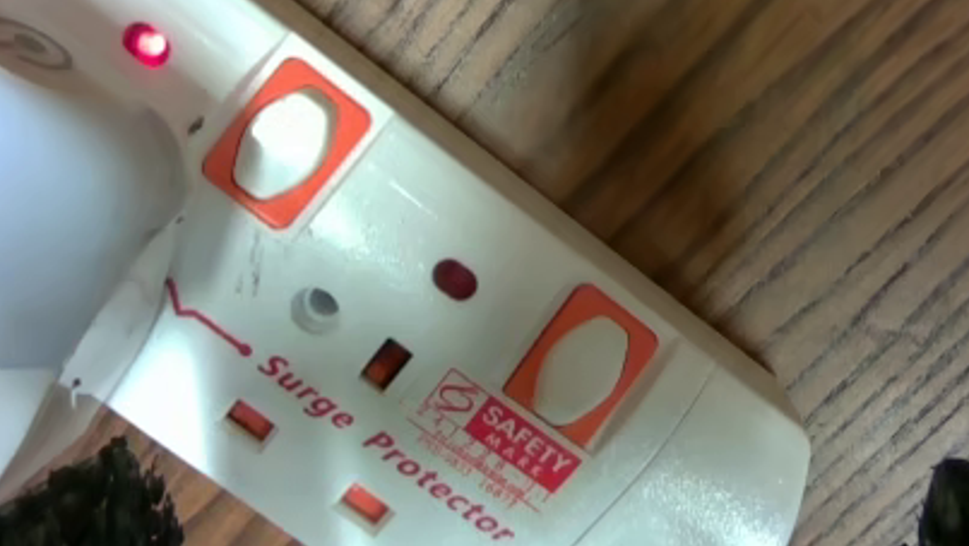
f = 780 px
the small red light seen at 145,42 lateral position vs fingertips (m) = left 0.057
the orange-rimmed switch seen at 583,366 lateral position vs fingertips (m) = right 0.006
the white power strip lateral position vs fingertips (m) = left 0.019
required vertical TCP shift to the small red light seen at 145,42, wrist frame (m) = up 0.047
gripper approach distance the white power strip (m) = 0.025
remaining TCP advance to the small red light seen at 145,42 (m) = 0.037
